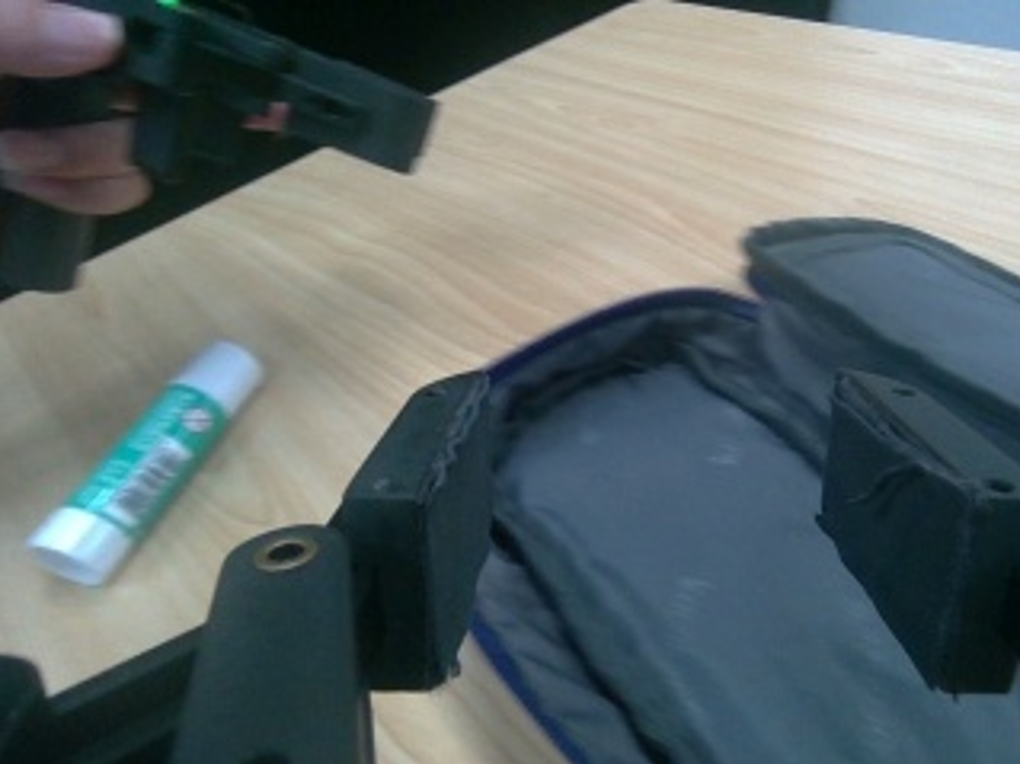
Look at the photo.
Width of the glue stick please. Measure in metres. Just the number. 0.025
What is the real-world size of the glue stick at its longest in metres? Just the number. 0.099
In this picture, how far from the camera is the glue stick in metres? Just the number. 0.215
